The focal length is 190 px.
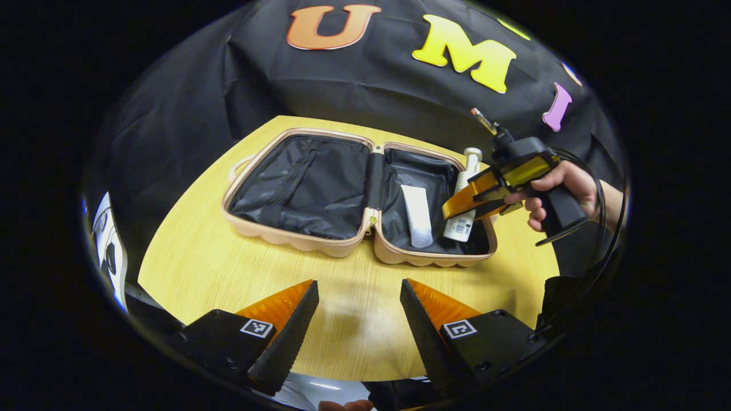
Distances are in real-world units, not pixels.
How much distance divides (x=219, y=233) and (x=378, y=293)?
0.956 ft

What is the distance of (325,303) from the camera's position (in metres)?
0.216

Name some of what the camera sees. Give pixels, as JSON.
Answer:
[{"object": "counter", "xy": [200, 251]}]

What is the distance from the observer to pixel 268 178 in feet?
0.973

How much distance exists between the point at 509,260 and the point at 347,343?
0.425 metres

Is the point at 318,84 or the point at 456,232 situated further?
the point at 318,84

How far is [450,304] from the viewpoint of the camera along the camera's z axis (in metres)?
0.091

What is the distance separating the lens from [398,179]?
41.2 centimetres

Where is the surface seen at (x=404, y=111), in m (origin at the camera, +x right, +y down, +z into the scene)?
(0.133, -0.365, 0.517)

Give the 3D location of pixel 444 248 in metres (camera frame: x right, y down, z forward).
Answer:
(0.147, 0.086, 0.303)

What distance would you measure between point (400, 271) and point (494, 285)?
23.3cm

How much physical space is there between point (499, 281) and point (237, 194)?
0.559 metres

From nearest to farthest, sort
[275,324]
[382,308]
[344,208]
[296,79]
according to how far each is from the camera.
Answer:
[275,324]
[382,308]
[344,208]
[296,79]

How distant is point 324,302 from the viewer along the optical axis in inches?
8.55

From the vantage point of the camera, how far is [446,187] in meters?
0.432

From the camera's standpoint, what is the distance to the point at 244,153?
1.260 feet

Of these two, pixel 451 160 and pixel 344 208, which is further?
pixel 451 160

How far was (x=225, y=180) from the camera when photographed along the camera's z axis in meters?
0.313
